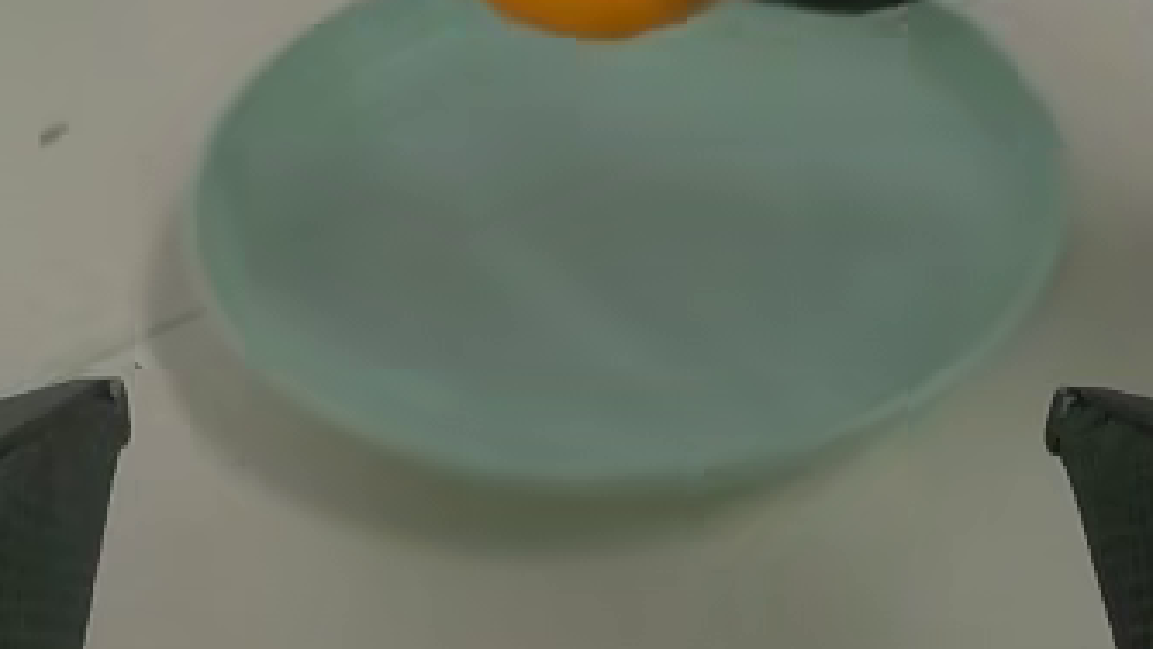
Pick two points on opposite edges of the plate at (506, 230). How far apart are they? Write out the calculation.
Real size ≈ 19.2 cm
Edges: (194, 209), (1051, 268)
Size in pixels = sqrt((1051 - 194)^2 + (268 - 209)^2) = 859 px
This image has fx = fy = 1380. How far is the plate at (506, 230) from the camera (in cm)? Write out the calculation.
Depth = focal length * real size / size in pixels = 1380 * 19.2 / 859 = 30.8 cm
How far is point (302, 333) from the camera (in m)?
0.30
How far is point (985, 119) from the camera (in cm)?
32.8
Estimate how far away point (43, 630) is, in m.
0.08
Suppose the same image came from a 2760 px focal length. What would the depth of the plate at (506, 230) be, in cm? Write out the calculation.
Depth = focal length * real size / size in pixels = 2760 * 19.2 / 859 = 61.7 cm
